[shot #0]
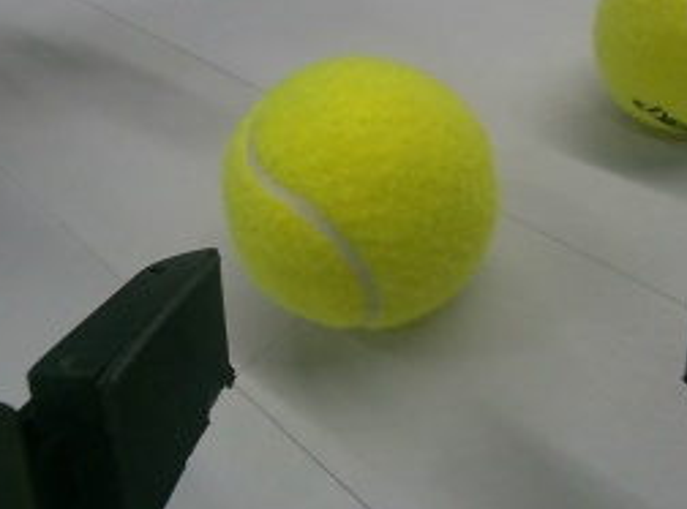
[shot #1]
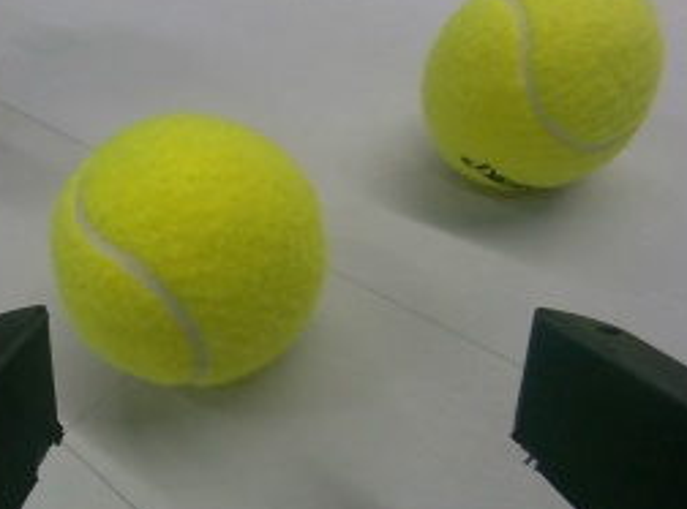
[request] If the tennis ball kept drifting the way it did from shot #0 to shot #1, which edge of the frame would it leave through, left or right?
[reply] left
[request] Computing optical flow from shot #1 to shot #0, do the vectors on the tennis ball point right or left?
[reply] right
